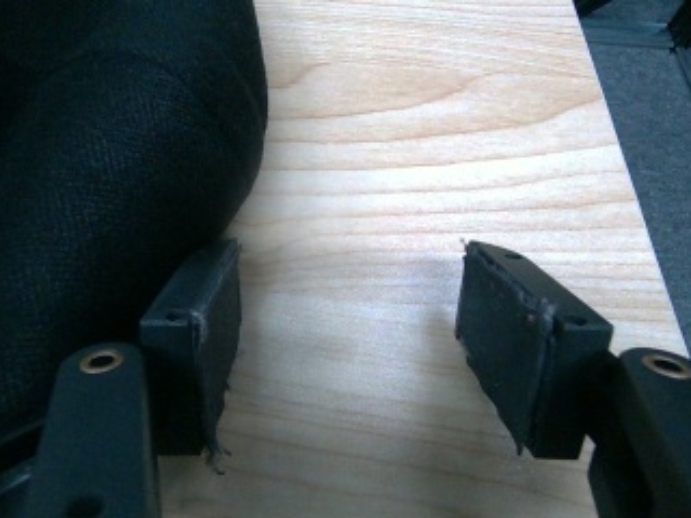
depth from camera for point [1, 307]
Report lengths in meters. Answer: The camera is 0.072 m from point [1, 307].
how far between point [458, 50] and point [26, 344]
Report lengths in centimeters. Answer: Roughly 16.6 cm in a straight line.
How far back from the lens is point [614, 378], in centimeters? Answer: Estimated at 6.7 cm.
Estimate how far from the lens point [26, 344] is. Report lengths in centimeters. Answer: That's 7.2 cm.
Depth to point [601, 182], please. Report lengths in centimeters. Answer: Estimated at 15.0 cm.
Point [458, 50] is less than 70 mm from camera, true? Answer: no
